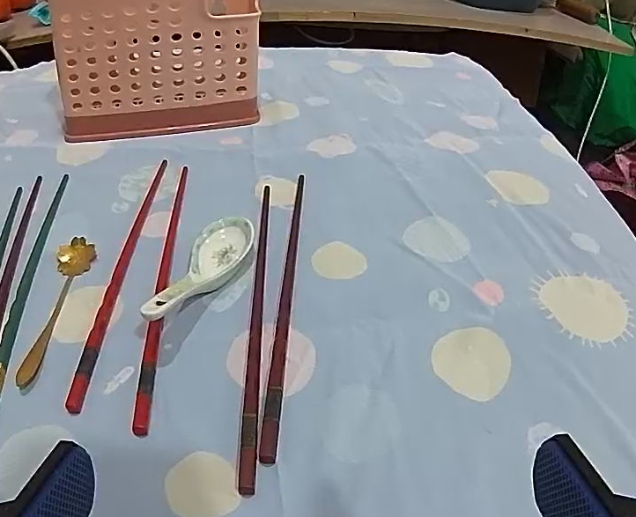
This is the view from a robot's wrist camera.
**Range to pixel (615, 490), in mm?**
218 mm

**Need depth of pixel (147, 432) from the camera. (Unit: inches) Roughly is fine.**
9 in

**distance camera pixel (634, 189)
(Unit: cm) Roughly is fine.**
96 cm

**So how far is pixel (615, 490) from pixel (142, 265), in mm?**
299 mm

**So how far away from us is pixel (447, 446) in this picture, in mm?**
241 mm

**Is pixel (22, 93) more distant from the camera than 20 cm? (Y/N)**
Y

